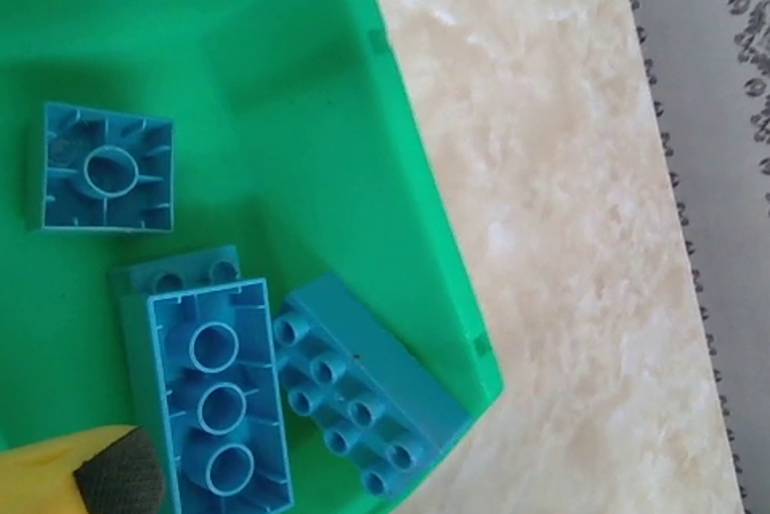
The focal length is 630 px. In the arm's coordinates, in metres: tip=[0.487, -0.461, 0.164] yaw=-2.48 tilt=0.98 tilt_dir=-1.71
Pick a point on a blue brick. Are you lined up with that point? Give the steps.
Blue brick: pixel (384, 415)
Where the gripper would land if it went straight down: (188, 407)
Error right in the image ≈ 0.048 m
Error up in the image ≈ -0.004 m
Image right, in the arm's axes = (cos(yaw), sin(yaw)) = (cos(-2.48), sin(-2.48)) = (-0.789, -0.614)
Image up, in the arm's axes = (-sin(yaw), cos(yaw)) = (0.614, -0.789)
Move = error right × image right + error up × image up = 0.048 × (-0.789, -0.614) + (-0.004) × (0.614, -0.789) = (-0.040, -0.026) m
New position = tip + move = (0.487, -0.461) + (-0.040, -0.026) = (0.447, -0.487) m
Length of the move = √((-0.040)² + (-0.026)²) = 0.048 m
Lined up (within 0.02 m)? 0.048 ≥ 0.02, so no
